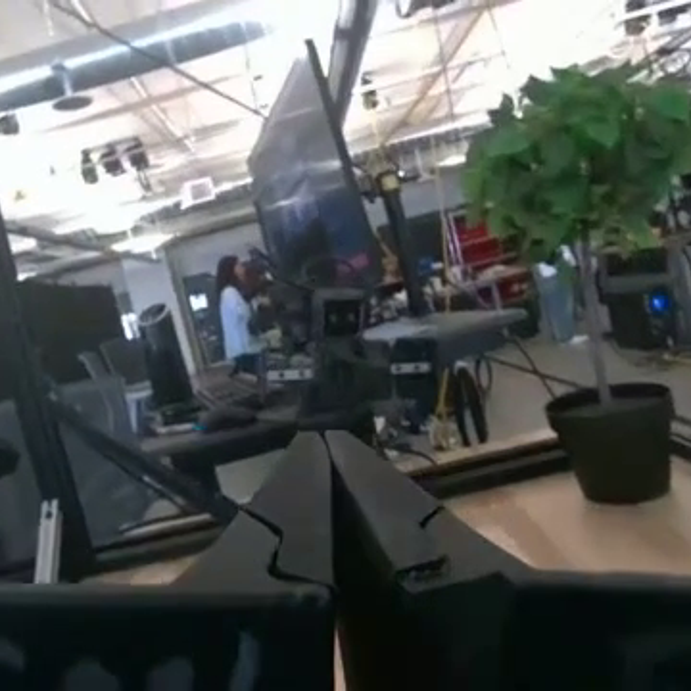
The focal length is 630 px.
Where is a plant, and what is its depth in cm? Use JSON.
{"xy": [584, 150], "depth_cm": 54.5}
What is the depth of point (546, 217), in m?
0.581
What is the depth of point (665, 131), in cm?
53.3
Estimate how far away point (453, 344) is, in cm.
118.2
